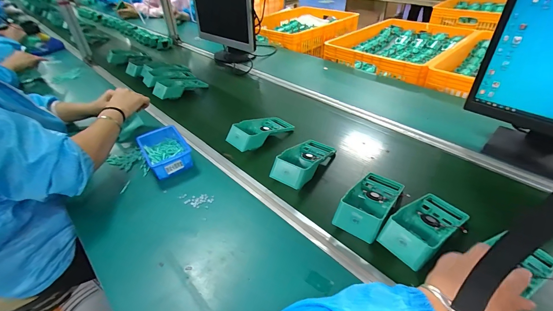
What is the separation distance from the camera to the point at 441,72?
0.946m

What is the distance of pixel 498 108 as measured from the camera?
0.677 m

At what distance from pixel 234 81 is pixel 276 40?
45.2cm

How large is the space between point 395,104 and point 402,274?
751mm

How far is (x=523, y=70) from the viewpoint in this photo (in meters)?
0.607

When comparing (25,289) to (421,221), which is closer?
(421,221)

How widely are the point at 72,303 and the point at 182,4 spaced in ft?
6.148

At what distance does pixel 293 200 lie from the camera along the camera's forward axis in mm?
589

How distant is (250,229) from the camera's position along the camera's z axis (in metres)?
0.512

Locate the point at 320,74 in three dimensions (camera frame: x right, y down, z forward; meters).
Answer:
(0.194, -0.358, 1.206)

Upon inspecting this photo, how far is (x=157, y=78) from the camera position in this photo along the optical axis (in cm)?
100.7

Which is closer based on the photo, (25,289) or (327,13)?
(25,289)

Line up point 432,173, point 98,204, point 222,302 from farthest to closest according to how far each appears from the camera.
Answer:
point 432,173 > point 98,204 > point 222,302

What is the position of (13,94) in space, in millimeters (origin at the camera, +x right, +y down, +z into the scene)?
(-542, -125, 562)

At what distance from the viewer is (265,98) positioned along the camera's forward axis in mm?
1188

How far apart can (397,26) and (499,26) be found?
3.390ft

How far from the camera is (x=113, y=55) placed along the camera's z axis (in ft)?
4.150

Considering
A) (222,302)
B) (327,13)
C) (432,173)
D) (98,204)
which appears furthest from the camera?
(327,13)

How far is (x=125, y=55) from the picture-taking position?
1267mm

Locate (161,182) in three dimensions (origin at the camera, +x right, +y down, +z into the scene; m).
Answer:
(-0.265, 0.062, 0.626)

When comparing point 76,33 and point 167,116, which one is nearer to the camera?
point 167,116

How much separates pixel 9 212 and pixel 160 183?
0.900ft

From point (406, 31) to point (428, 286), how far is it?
151.5 cm
